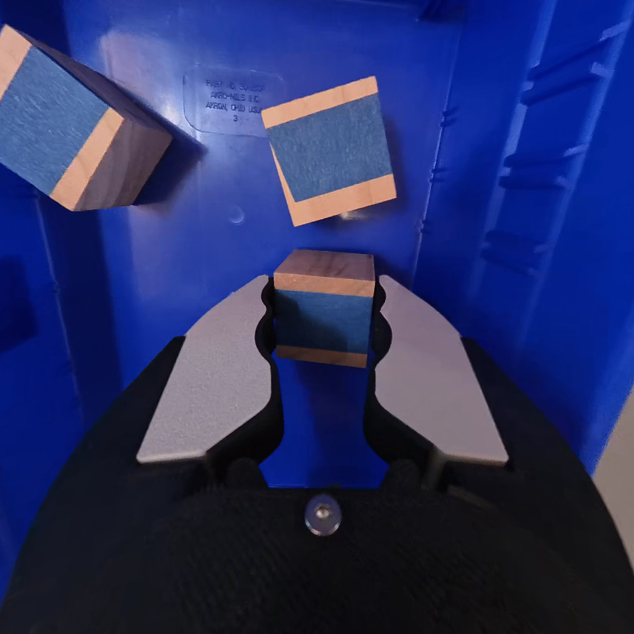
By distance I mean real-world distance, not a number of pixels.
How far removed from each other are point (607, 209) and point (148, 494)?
109 millimetres

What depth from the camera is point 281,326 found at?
12.7 centimetres

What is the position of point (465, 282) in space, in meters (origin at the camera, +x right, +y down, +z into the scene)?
(0.056, -0.014, 0.115)

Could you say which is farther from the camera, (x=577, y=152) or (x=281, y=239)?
(x=281, y=239)

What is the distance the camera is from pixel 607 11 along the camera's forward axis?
6.3cm

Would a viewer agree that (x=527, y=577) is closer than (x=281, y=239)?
Yes

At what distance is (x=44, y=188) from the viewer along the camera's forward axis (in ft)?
0.347

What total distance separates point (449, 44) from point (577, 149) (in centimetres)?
8.7

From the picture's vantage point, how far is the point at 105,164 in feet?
0.348

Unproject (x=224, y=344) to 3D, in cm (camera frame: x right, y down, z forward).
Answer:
(-2.7, 0.7, 9.1)

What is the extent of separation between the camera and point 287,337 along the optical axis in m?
0.130

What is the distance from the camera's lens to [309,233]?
0.150 metres

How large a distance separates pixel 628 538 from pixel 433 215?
0.345 m

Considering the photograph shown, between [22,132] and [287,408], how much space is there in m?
0.167

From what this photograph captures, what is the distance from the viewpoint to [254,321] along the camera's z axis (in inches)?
3.90

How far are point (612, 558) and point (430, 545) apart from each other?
0.029 metres

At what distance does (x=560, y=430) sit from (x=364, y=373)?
109mm

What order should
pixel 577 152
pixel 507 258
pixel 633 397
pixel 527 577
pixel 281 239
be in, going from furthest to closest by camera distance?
pixel 633 397
pixel 281 239
pixel 507 258
pixel 577 152
pixel 527 577

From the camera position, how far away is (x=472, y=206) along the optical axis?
0.110 meters

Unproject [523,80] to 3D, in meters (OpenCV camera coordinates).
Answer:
(0.061, -0.070, 0.086)

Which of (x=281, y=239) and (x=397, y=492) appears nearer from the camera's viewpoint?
(x=397, y=492)

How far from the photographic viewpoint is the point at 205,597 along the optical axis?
0.044 meters

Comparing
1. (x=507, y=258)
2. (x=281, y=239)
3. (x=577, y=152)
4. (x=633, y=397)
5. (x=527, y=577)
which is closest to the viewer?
(x=527, y=577)
